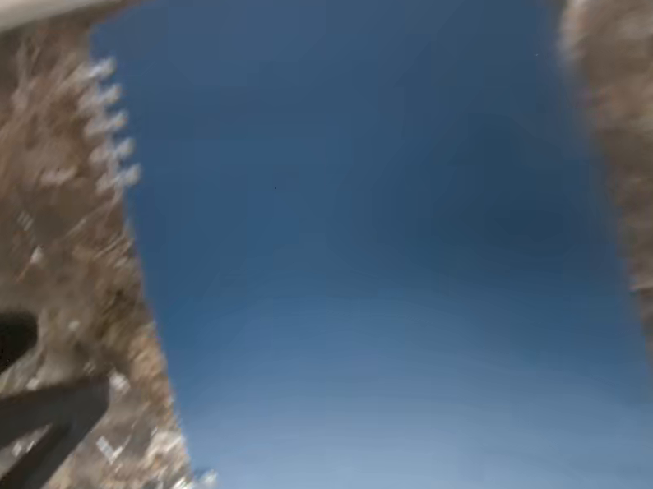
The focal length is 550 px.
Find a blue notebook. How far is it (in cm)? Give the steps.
Position in the image: (421, 405)
Edge pixels: (158, 331), (611, 207)
Span in pixels = sqrt((611 - 158)^2 + (331 - 207)^2) = 470 px
Real span: about 15.7 cm
Distance = focal length * real span / span in pixels = 550 * 15.7 / 470 = 18.4 cm
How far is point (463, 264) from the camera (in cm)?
17.2
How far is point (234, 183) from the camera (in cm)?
19.5
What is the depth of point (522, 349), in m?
0.17
